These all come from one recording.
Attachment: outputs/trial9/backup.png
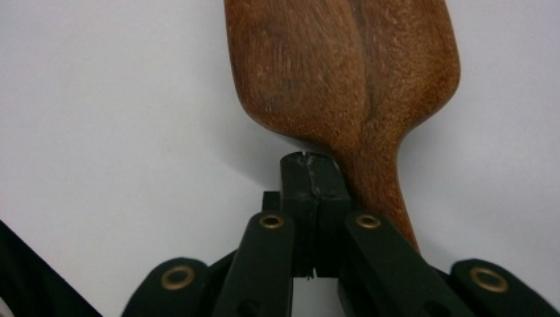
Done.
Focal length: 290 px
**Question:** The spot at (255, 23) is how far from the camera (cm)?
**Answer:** Around 8.3cm.

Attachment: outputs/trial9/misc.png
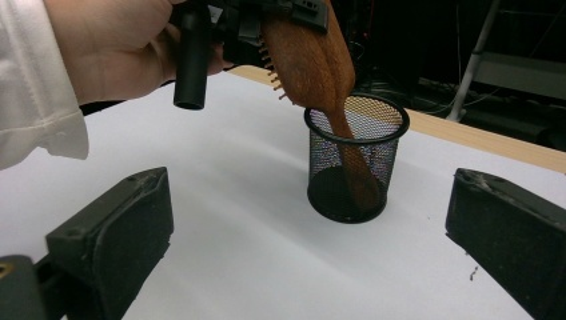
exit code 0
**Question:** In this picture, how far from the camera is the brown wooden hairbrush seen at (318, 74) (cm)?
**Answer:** The depth is 24.7cm.

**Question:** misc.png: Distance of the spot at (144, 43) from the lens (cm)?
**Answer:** Depth: 19.9cm.

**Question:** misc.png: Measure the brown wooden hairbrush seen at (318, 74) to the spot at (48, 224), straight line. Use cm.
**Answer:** ~30.2cm

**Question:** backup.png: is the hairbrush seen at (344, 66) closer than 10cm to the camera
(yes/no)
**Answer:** yes

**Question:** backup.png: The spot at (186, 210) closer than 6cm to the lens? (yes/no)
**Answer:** no

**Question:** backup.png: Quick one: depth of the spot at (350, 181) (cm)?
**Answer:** About 8.2cm from the camera.

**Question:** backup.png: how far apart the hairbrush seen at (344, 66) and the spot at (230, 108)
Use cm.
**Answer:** About 6.8cm, straight-line.

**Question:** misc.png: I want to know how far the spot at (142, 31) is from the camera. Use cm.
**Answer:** Around 19.0cm.

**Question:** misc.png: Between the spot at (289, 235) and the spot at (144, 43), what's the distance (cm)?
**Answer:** I get 19.5cm.

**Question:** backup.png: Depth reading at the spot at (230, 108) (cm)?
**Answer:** It's 13.4cm away.

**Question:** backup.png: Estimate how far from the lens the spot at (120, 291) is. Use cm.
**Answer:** 11.1cm, roughly.

